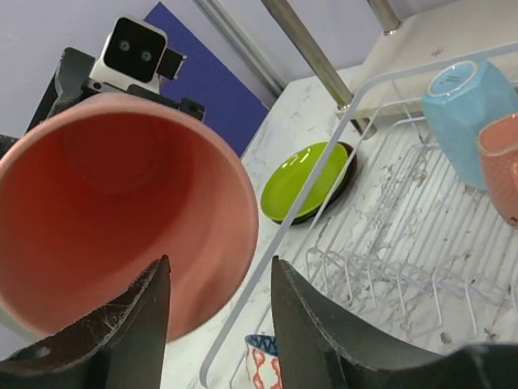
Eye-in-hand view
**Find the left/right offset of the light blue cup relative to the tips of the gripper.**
Right by 21.6 cm

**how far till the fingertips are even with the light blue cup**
23.5 cm

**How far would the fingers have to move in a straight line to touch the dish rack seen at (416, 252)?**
37.7 cm

